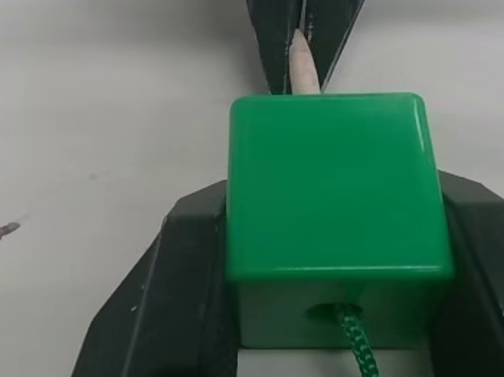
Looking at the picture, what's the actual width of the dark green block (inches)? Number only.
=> 1
